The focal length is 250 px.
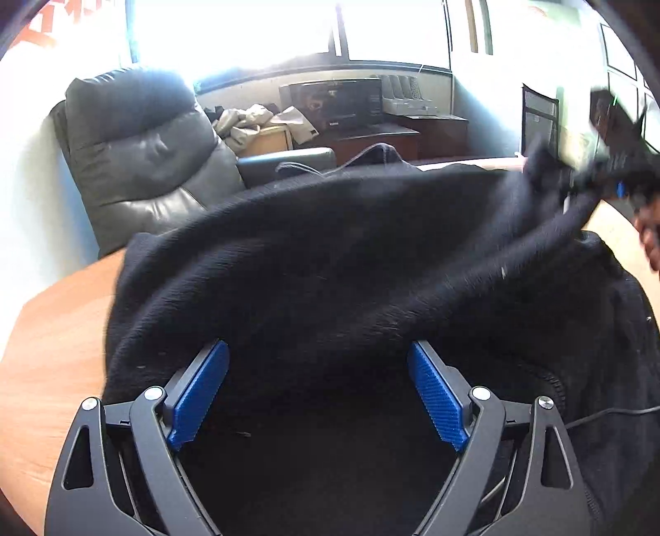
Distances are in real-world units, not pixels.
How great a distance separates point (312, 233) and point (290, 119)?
1.22 m

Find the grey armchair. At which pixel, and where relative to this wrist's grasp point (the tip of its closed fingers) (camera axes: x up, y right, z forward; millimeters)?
(140, 152), offset (389, -522, 418)

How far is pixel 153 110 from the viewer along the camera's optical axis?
0.55 meters

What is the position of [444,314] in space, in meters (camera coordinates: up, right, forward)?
(-0.018, 0.057, 0.105)

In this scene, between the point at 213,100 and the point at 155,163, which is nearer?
the point at 155,163

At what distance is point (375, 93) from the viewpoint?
3.922ft

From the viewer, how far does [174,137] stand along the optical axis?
652 millimetres

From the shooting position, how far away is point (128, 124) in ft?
1.60

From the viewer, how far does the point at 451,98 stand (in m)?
1.61

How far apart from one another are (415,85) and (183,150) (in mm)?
1743

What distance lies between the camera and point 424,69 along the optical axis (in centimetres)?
142.5

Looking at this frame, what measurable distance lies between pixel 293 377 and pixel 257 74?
1.72 meters

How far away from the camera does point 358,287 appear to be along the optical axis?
0.12 metres

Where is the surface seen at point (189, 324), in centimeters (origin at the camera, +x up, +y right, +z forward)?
(-2.2, -5.8, 10.2)

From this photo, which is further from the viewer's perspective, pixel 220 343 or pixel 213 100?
pixel 213 100

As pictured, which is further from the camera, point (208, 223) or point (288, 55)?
point (288, 55)

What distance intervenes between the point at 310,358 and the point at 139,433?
0.08 metres

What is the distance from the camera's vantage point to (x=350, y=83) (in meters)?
1.11
